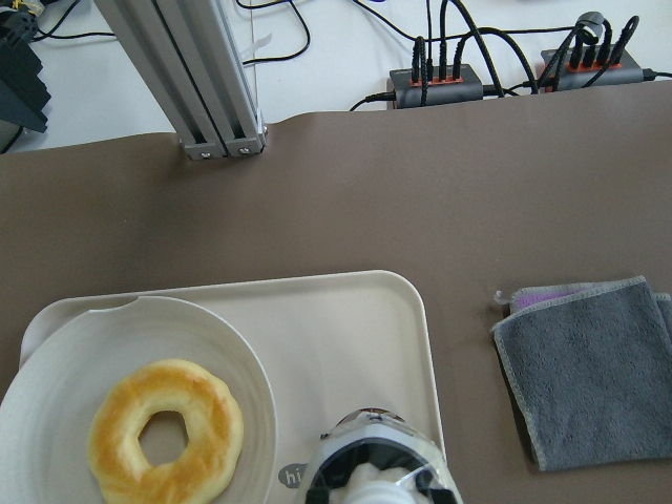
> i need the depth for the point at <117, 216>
It's 16.0 in away.
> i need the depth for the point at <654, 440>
It's 13.1 in away.
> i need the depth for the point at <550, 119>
It's 16.6 in away.
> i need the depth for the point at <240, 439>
It's 13.0 in away.
